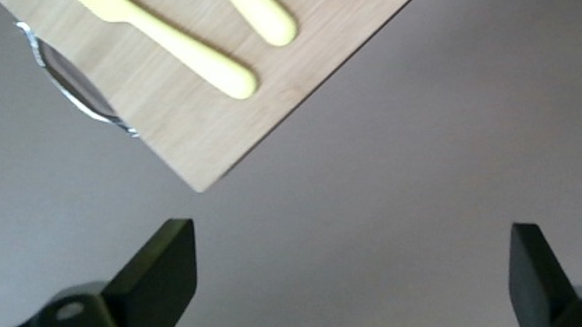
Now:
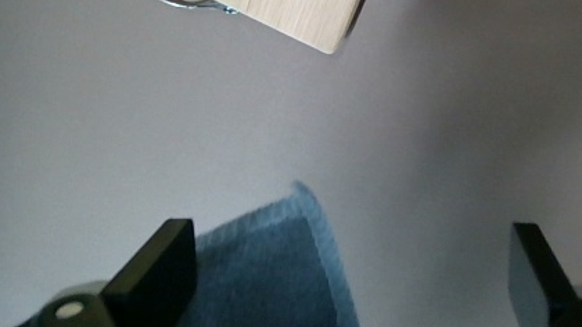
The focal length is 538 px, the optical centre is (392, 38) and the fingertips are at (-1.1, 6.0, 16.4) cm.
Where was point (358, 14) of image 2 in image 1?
[229, 171]
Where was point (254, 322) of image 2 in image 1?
out of view
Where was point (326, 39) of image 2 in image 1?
[200, 181]
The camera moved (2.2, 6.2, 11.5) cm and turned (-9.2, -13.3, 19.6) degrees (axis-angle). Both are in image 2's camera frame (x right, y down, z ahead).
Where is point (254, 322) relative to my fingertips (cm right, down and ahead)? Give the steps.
Same point in image 1: out of view, so can't triangulate
Depth by eye ~ 14.4 cm
Right of the camera = (x - centre x) * depth / focal length = (254 - 392) * 14.4 / 538 = -3.7 cm
Down from the camera = (y - centre y) * depth / focal length = (322 - 38) * 14.4 / 538 = 7.6 cm
Offset = (right, down, depth) - fingertips = (-3.7, 7.6, 14.4) - (-1.1, 6.0, 16.4) = (-2.6, 1.6, -2.0) cm
Is that point where the fingertips would close? maybe
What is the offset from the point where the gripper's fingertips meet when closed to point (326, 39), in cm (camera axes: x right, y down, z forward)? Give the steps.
Same point in image 1: (200, 181)
Lens distortion: small
With the camera's turn undone = (200, 181) rotated by (9.2, 13.3, -19.6) degrees = (374, 120)
Disparity in y = 120 - 39 = 81 px
Pixels from centre = 120 - 38 = 82 px
Depth = (focal length * move down - pixels from centre * move ahead) / disparity = (538 * 6.2 - 82 * 11.5) / 81 = (3335.6 - 943) / 81 = 2392.6 / 81 = 29.5 cm
Right of the camera = (x - centre x) * depth / focal length = (326 - 392) * 29.5 / 538 = -3.6 cm
Down from the camera = (y - centre y) * depth / focal length = (39 - 38) * 29.5 / 538 = 0.1 cm
Offset = (right, down, depth) - fingertips = (-3.6, 0.1, 29.5) - (-1.1, 6.0, 16.4) = (-2.5, -5.9, 13.1) cm
Is that point where the fingertips would close? no
